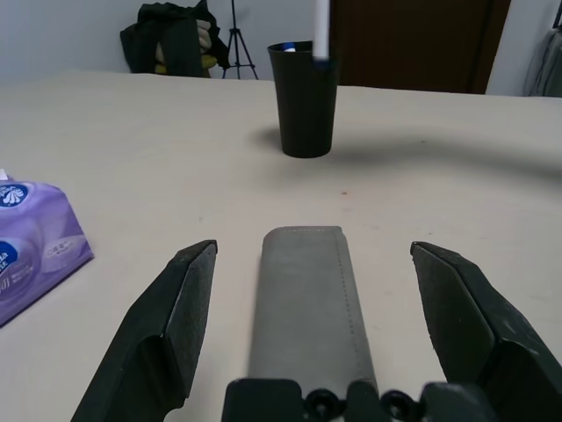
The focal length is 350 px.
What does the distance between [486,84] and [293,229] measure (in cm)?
216.4

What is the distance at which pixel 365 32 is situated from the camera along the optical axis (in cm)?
196.7

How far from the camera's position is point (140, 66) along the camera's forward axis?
1695mm

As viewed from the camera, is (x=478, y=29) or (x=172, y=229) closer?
(x=172, y=229)

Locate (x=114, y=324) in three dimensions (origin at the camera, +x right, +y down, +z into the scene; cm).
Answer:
(-10.4, 6.9, 21.2)

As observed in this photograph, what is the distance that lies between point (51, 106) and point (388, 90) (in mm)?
659

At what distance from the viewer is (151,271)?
0.253m

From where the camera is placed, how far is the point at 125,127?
541 mm

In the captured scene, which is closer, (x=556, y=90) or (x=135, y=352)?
(x=135, y=352)

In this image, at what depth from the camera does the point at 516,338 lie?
72 mm

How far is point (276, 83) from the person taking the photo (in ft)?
1.217

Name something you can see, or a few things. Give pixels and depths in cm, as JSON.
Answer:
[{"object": "black cup", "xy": [304, 98], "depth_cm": 36.2}]

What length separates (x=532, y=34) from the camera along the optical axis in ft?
5.876

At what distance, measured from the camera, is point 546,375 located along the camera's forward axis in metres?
0.065

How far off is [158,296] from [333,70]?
1.078ft

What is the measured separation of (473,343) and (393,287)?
0.488ft

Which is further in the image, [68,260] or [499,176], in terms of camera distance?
[499,176]

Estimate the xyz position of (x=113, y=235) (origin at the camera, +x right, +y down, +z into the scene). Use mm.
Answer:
(-144, 19, 294)
